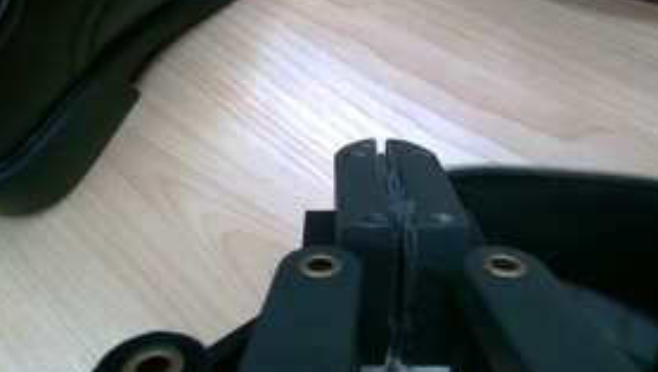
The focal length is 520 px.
how far is the point at [332, 10] from the point at [60, 91] in real life
[centimeters]
Answer:
13.7
Of the point at [62, 207] and the point at [595, 138], is the latter farther from the camera? Yes or no?
Answer:
No
How far away from the viewer does the point at [204, 53] sit (centimeters)?
Answer:
27.7
How far away from the viewer does the point at [60, 91] sit (centimeters)?
Answer:
23.5
Find the distance between the point at [332, 10] and the camera. [centimeters]
Answer:
26.6
distance camera the point at [29, 332]
[centimeters]
Answer:
24.1
What's the camera's distance to the point at [547, 10] (centimeters)?
Answer:
23.4
